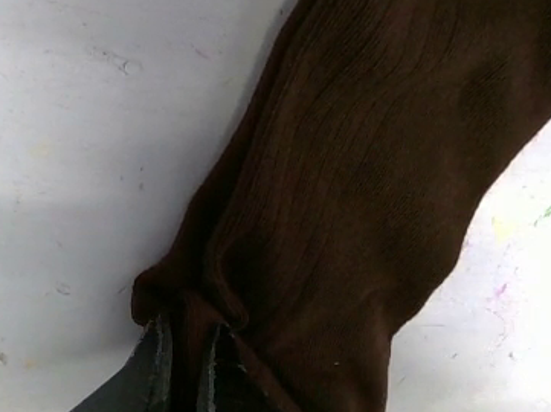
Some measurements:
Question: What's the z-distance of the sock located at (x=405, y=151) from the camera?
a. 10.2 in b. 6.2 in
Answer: b

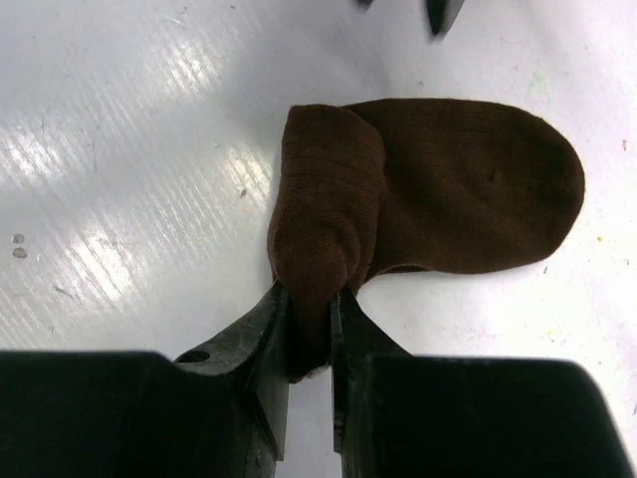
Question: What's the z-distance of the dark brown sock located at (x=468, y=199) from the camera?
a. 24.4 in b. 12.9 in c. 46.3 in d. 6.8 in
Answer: d

